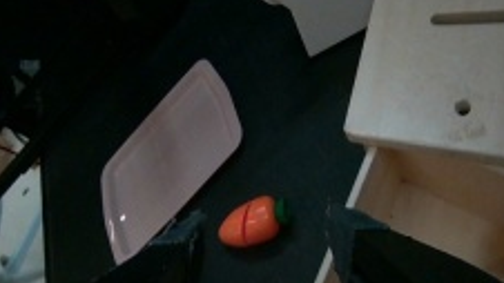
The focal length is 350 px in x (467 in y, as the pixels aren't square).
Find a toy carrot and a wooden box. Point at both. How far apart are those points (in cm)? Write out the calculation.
Toy carrot: at (253, 223), depth: about 35.5 cm
Wooden box: at (458, 54), depth: about 22.8 cm
Offset across the image: about 16.3 cm
Depth offset = 35.5 - 22.8 = 12.7 cm
Total distance = sqrt(offset across the image^2 + depth offset^2) = sqrt(16.3^2 + 12.7^2) = 20.7 cm
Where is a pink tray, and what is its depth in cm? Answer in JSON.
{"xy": [168, 159], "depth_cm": 48.9}
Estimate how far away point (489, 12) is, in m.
0.227
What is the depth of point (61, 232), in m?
0.559
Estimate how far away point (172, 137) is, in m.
0.499
